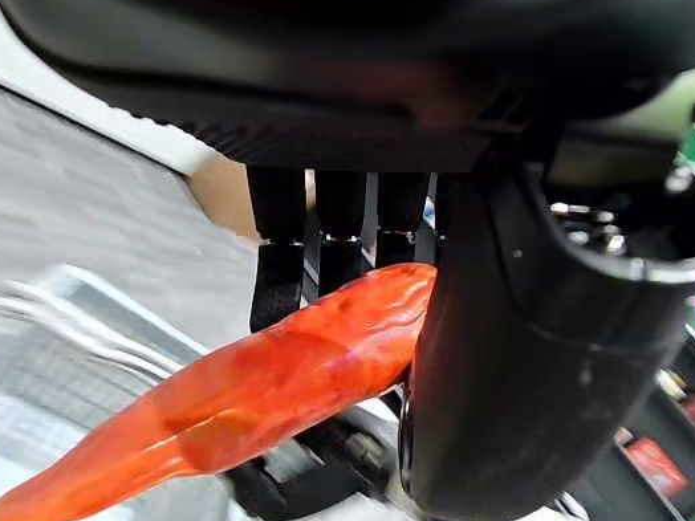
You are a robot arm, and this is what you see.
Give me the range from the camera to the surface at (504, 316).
60 mm
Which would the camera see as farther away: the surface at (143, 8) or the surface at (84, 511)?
the surface at (84, 511)
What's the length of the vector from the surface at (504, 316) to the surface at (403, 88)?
36 mm
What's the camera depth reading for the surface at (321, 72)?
51 mm
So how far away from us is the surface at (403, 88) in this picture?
52 mm
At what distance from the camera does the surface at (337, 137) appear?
66 mm
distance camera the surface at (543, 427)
67 mm
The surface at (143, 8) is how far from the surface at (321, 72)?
20 mm
